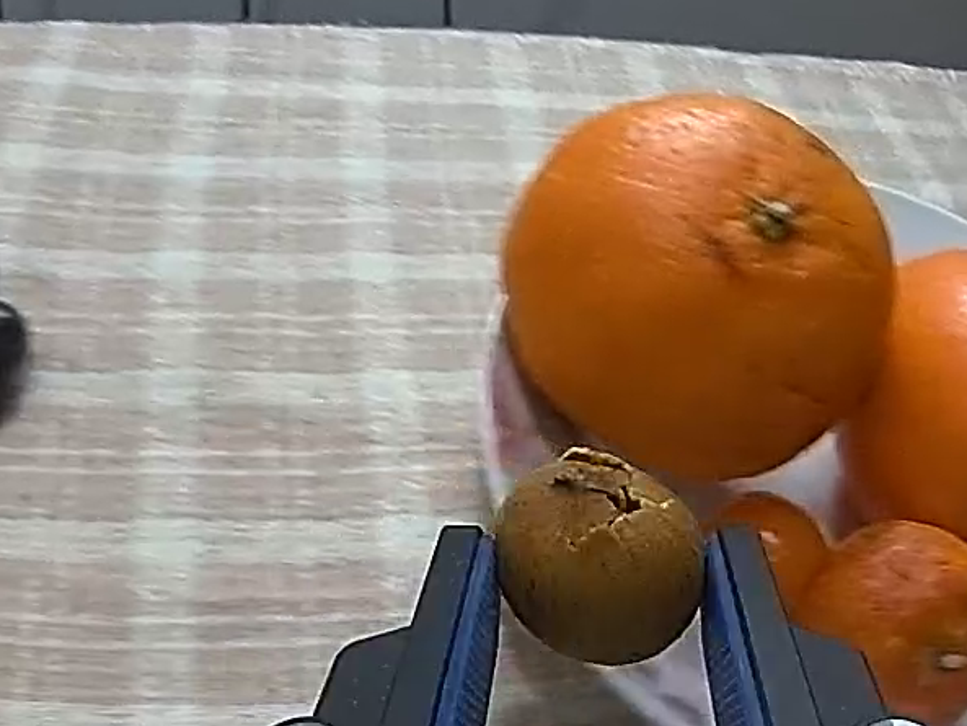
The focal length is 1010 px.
### After rotating the photo 90 degrees clockwise, is the brown fruit at pixel (597,544) higher or lower than the small orange at pixel (914,596)?
A) lower
B) higher
B

### If someone at the camera is told to take the leftmost of the two, which do they pick, the small orange at pixel (914,596) or the brown fruit at pixel (597,544)?
A) the brown fruit
B) the small orange
A

